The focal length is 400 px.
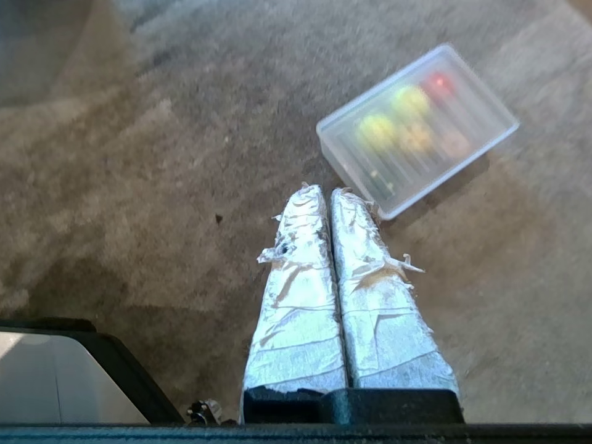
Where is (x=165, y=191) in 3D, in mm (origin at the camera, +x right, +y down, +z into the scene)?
(-216, -50, 655)

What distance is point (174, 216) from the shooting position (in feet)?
2.12

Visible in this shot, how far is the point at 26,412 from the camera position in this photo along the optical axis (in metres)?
0.35

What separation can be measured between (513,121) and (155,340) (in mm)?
641

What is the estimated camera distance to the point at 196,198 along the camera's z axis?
2.139 feet

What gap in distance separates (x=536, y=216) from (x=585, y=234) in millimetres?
84

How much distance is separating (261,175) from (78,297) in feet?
1.14

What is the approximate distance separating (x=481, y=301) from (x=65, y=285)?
65.2 cm

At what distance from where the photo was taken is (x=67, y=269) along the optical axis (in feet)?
2.05

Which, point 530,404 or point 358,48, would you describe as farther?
point 358,48

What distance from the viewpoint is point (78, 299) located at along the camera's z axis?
0.61 metres

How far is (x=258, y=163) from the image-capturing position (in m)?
0.67

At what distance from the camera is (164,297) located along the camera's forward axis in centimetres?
61.4

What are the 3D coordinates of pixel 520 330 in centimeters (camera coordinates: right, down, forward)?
(34.6, 16.8, 61.0)

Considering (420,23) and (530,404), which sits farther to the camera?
(420,23)

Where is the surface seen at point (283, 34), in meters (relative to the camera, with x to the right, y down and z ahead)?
(-0.022, -0.343, 0.725)

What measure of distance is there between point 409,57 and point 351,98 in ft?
0.44

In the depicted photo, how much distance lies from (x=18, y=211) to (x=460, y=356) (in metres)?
0.74

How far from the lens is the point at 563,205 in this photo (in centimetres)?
65.5

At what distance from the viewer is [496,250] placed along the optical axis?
2.084ft
